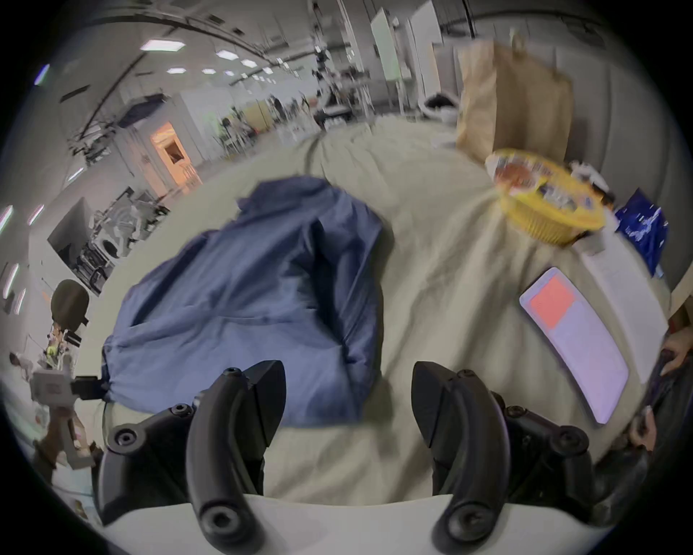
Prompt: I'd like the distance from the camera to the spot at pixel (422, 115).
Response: 584 mm

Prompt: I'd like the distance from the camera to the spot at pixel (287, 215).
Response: 308 mm

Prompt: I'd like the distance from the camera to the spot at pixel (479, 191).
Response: 254 mm

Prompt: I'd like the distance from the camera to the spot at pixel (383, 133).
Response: 522 mm

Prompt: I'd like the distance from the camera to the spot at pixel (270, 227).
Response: 300 mm

